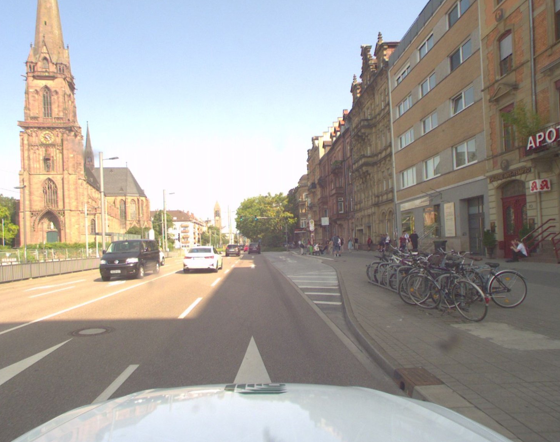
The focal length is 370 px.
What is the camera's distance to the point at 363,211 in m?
43.9

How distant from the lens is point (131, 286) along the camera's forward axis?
13686 mm

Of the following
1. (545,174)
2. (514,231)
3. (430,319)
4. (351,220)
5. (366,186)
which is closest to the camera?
(430,319)

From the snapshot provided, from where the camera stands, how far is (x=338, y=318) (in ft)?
24.3

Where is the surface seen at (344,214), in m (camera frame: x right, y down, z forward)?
(8.59, -0.85, 52.83)

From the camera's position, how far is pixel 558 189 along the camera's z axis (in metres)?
17.2

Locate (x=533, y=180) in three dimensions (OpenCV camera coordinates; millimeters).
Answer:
(11540, -1802, 18390)

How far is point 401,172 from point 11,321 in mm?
32008

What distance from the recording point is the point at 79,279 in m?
18.9

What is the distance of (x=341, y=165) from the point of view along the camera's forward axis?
5340cm

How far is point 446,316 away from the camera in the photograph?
677 cm

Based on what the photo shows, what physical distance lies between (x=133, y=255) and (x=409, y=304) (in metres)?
13.3

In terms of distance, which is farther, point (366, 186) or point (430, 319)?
point (366, 186)

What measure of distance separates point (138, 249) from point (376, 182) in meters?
27.9

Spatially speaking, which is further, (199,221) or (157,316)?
(199,221)

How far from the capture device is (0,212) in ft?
239

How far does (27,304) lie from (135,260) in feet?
23.7

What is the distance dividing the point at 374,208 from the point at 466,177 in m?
16.2

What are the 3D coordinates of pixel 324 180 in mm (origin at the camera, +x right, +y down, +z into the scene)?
(7226, -6818, 66131)

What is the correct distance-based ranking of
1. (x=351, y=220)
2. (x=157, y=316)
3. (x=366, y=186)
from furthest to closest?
(x=351, y=220) → (x=366, y=186) → (x=157, y=316)

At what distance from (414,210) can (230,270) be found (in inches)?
684

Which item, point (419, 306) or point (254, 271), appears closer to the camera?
point (419, 306)

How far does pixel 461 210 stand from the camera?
24823mm
